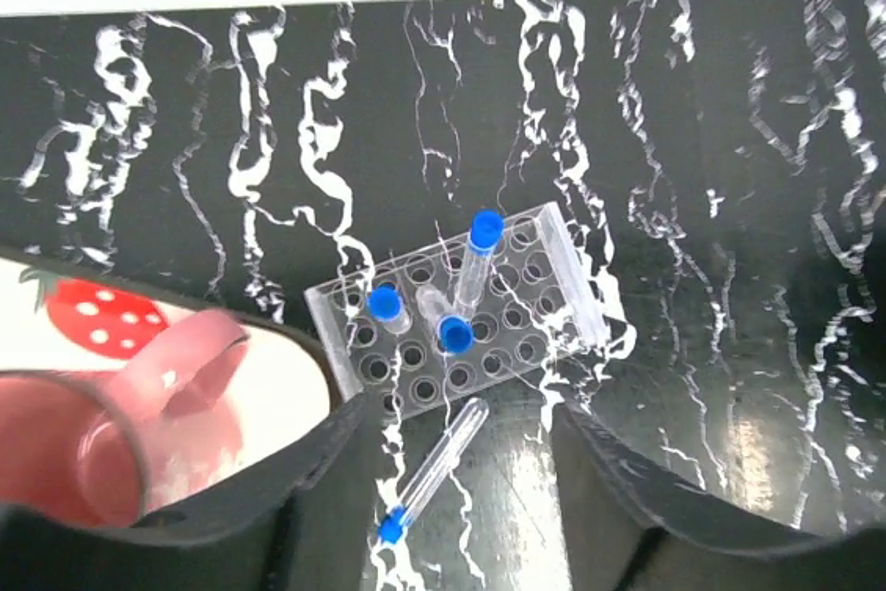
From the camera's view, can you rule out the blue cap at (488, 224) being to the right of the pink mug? No
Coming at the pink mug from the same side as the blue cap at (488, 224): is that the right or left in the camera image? Right
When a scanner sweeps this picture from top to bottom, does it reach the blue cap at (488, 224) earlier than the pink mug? Yes
